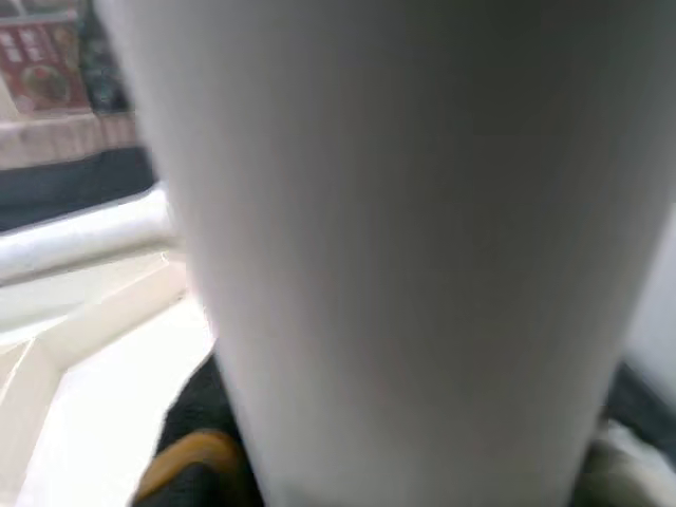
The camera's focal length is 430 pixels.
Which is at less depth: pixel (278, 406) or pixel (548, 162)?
Pixel (548, 162)

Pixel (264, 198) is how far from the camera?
~4.6 cm

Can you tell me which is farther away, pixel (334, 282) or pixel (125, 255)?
Pixel (125, 255)

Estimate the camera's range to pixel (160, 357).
~25.8 cm

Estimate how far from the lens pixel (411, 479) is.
~6.2 cm

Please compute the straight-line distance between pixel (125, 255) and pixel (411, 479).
~30.1 cm

